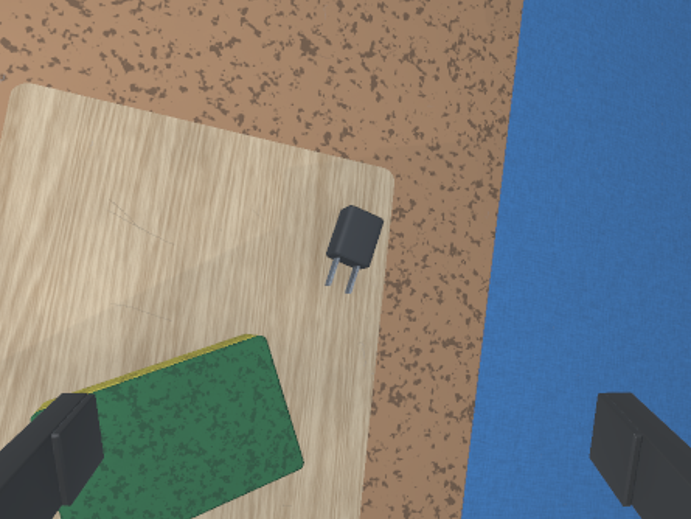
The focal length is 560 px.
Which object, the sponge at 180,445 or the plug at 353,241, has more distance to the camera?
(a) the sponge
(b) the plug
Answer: b
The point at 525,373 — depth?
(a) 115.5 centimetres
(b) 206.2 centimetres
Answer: a
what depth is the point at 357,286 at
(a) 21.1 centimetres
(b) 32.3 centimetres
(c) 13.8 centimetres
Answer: b
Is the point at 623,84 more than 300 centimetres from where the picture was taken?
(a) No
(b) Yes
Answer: a
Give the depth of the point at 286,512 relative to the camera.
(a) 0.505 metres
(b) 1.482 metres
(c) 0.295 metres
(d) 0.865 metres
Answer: c
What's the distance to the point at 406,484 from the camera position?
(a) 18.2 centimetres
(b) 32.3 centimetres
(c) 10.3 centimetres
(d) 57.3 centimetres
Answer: b
